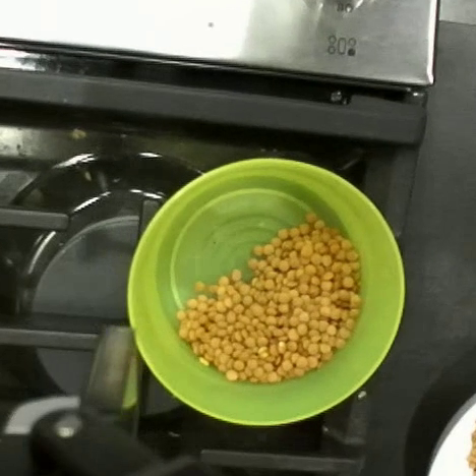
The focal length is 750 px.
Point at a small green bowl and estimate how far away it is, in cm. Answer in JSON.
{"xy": [250, 197], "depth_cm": 34.7}
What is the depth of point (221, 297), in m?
0.355
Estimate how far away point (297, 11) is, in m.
0.359
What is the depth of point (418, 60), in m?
0.368
